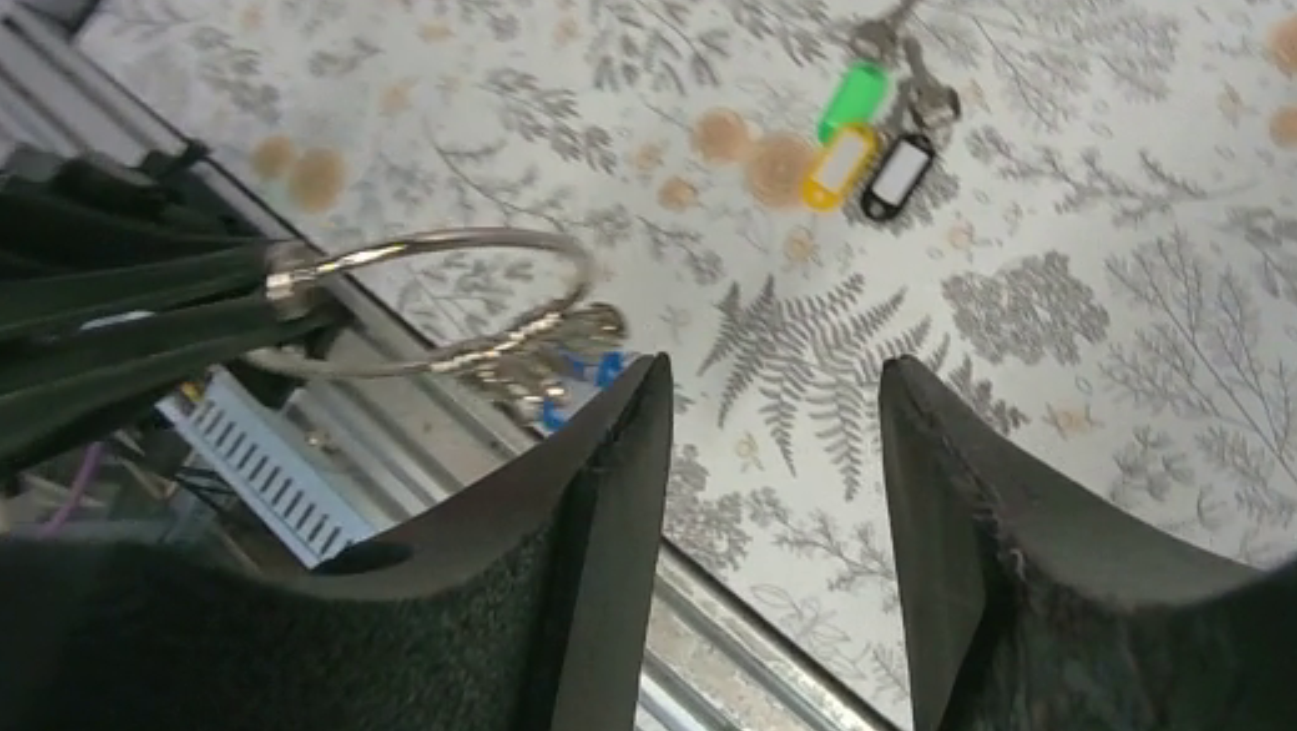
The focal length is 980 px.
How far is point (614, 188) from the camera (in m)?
0.524
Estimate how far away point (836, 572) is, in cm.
44.4
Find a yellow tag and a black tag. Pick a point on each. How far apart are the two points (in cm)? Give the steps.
Yellow tag: pixel (836, 168), depth ≈ 48.7 cm
Black tag: pixel (909, 155), depth ≈ 47.8 cm
Difference across the image ≈ 3.5 cm
Depth difference = 48.7 - 47.8 = 0.9 cm
Straight-line distance = √(difference across the image² + depth difference²) = √(3.5² + 0.9²) = 3.6 cm
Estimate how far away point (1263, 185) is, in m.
0.432
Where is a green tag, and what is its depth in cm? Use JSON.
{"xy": [864, 86], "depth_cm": 49.4}
